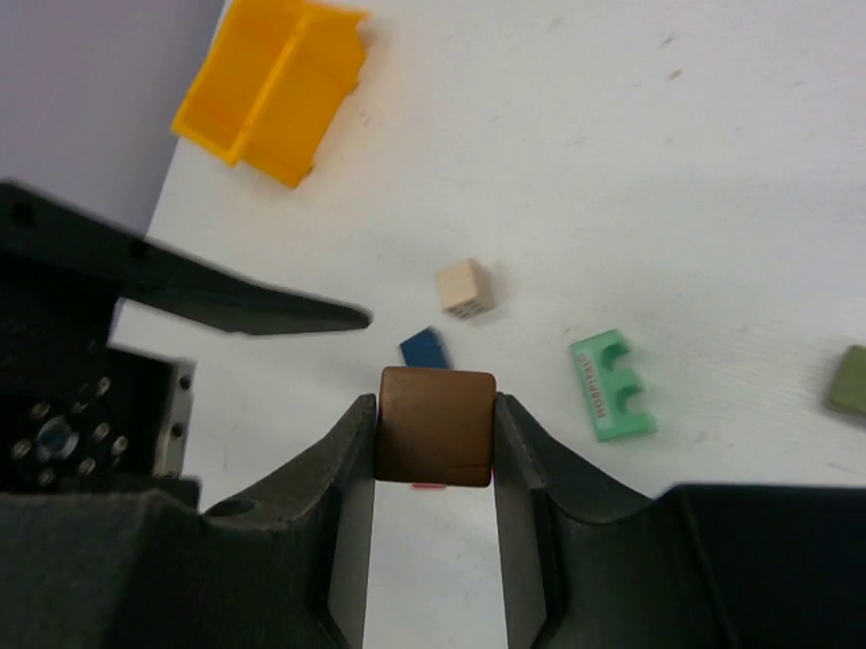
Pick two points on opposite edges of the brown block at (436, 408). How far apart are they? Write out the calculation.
Real span ≈ 2.8 cm
Opposite edges: (432, 481), (439, 369)
Span in pixels = √((439 - 432)² + (481 - 369)²) = 112 px
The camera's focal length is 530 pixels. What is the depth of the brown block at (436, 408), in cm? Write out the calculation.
Depth = focal length × real span / span in pixels = 530 × 2.8 / 112 = 13.2 cm
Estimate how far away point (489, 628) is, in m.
0.328
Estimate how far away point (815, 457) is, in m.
0.262
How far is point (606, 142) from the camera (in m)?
0.352
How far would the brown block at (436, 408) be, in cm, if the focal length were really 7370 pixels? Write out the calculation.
Depth = focal length × real span / span in pixels = 7370 × 2.8 / 112 = 184.2 cm
